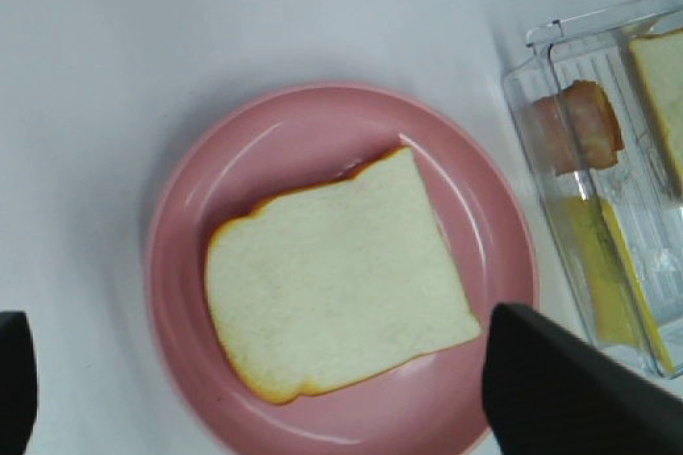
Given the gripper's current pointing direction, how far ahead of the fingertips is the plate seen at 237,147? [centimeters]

Approximately 22.1 cm

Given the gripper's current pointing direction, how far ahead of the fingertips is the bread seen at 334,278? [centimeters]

Approximately 18.7 cm

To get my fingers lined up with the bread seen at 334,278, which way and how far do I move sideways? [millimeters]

Right by 41 mm

